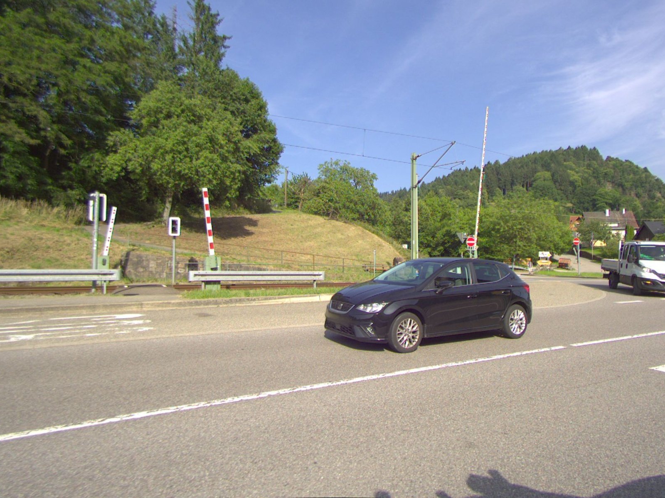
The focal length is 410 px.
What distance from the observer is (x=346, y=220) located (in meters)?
46.6

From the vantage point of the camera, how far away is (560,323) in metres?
8.90

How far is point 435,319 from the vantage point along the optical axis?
6536mm

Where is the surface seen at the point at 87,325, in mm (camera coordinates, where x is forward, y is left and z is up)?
(7675, 4557, -1368)

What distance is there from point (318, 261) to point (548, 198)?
2114 inches

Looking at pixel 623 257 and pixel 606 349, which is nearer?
pixel 606 349

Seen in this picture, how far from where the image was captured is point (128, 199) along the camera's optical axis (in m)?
32.9

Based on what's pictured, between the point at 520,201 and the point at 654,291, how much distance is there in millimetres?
52094

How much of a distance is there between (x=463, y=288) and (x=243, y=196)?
4365cm

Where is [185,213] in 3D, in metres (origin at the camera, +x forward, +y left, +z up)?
(36.10, 12.85, 2.98)

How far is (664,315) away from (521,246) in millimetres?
59257

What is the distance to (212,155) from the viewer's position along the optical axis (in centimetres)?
2388

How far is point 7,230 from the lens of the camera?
62.9 feet

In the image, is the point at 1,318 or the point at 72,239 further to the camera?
the point at 72,239

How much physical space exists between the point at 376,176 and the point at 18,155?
46.5 meters

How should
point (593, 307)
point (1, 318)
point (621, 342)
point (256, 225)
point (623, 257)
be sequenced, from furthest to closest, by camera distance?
1. point (256, 225)
2. point (623, 257)
3. point (593, 307)
4. point (1, 318)
5. point (621, 342)

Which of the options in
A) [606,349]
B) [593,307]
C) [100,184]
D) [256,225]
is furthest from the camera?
[256,225]

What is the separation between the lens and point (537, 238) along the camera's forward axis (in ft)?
217

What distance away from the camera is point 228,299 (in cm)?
1124

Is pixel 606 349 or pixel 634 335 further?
pixel 634 335

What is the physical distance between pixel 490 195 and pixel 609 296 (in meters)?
53.8

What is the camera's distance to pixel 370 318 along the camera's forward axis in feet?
22.9

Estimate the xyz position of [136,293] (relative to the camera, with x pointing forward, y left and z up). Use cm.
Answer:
(1257, 599, -131)
